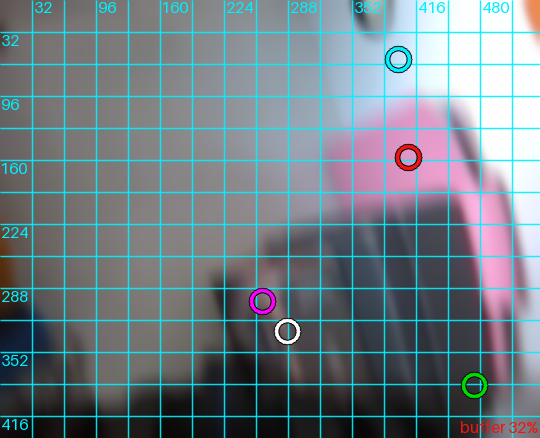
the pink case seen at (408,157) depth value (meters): 0.146
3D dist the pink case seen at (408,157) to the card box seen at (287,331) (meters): 0.074
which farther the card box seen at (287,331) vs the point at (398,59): point at (398,59)
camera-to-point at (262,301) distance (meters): 0.116
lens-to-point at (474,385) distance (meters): 0.114
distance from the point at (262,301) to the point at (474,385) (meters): 0.066
